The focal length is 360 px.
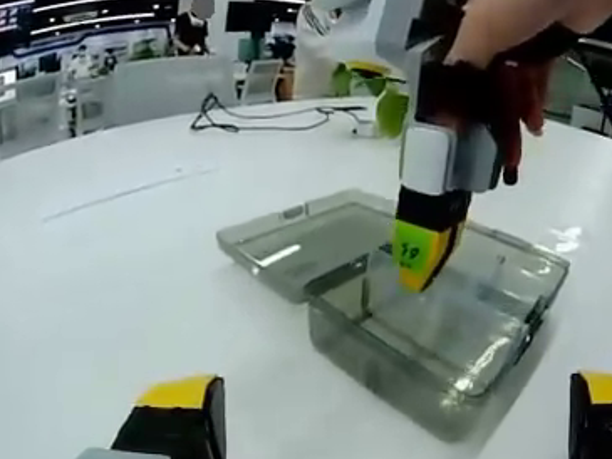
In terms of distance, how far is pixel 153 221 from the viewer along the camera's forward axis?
1.245 ft

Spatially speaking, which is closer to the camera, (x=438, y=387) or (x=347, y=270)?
(x=438, y=387)

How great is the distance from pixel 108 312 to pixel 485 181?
27.4 cm

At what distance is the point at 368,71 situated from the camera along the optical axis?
0.626 ft

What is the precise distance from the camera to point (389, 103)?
2.123 ft

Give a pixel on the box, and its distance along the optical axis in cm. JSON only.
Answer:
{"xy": [438, 345], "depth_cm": 21.0}

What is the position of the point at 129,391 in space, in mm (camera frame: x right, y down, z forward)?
(-113, 95, 180)

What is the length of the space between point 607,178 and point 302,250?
2.436 feet

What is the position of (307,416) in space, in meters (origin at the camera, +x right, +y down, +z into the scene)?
(-0.004, 0.099, 0.171)

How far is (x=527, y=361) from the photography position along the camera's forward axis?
187 mm

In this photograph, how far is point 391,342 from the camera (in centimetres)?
21.7

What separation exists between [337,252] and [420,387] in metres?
0.141

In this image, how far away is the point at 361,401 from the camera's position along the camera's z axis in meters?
0.178

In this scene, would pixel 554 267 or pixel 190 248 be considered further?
pixel 190 248

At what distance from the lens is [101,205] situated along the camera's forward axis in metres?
0.424

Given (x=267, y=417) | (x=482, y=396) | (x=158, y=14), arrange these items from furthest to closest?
(x=158, y=14) > (x=267, y=417) > (x=482, y=396)

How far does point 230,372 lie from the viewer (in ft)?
0.652

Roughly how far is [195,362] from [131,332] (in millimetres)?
61
